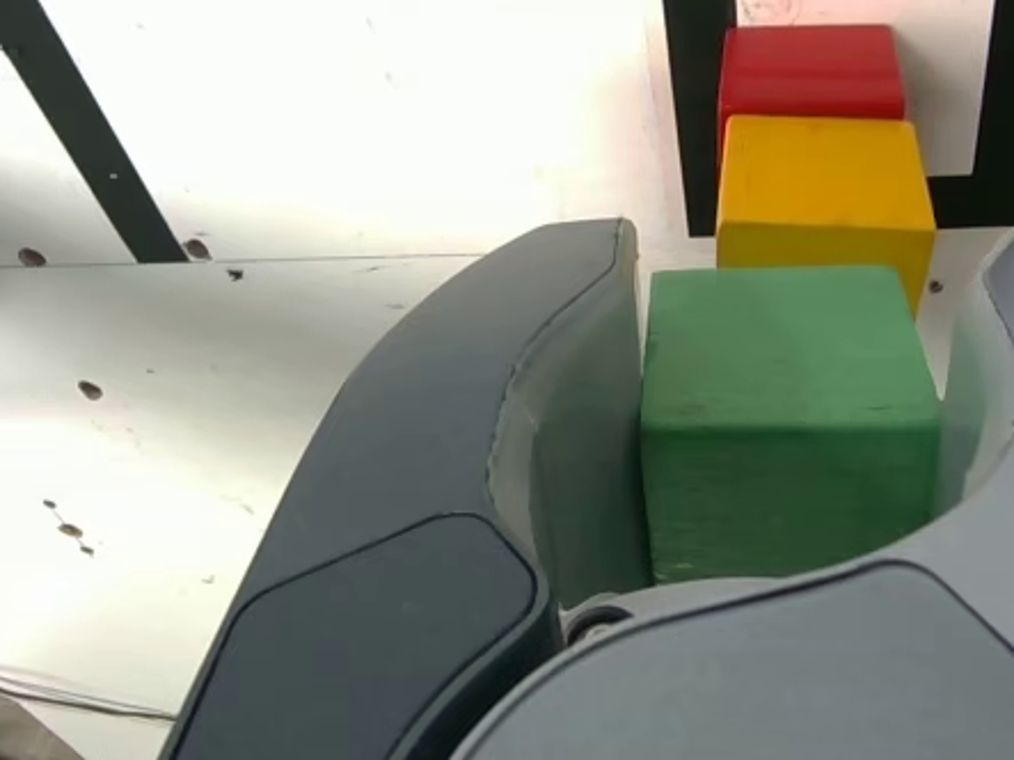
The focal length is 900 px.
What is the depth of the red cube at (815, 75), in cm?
20.8
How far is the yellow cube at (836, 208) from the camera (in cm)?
16.7
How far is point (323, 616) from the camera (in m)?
0.068
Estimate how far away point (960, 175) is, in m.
0.243
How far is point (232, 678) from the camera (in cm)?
6.5
